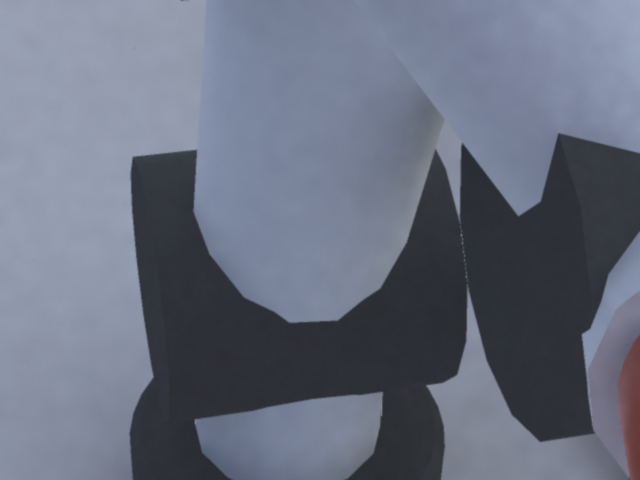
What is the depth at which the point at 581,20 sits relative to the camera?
31.8 centimetres

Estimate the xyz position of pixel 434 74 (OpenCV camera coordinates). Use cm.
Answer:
(2.7, -3.8, 33.9)

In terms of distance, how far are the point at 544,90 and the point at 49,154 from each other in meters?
0.487

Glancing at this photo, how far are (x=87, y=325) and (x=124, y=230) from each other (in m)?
0.071

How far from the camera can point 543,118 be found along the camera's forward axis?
330 mm

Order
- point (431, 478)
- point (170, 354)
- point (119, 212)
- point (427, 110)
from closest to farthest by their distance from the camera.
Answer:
point (427, 110)
point (170, 354)
point (431, 478)
point (119, 212)

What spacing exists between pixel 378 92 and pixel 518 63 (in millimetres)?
61

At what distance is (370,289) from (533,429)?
0.121 m

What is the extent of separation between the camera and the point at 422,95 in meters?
0.390

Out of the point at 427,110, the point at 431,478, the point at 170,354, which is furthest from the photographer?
the point at 431,478

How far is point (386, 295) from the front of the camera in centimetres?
48.9

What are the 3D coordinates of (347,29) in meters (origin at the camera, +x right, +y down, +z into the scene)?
(0.007, -0.051, 0.353)

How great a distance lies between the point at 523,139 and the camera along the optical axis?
1.106 feet

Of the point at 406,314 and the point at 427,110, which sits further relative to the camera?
the point at 406,314

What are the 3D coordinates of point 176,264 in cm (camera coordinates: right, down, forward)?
(-4.7, 0.8, 47.5)

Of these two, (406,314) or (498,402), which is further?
(498,402)

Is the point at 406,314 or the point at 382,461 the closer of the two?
the point at 406,314

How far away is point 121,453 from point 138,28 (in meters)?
0.342

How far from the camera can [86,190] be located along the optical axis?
2.462 feet

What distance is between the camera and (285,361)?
49.1 centimetres

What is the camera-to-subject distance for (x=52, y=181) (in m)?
0.756

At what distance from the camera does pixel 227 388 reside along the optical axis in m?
0.494

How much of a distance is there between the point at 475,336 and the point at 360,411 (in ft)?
0.475
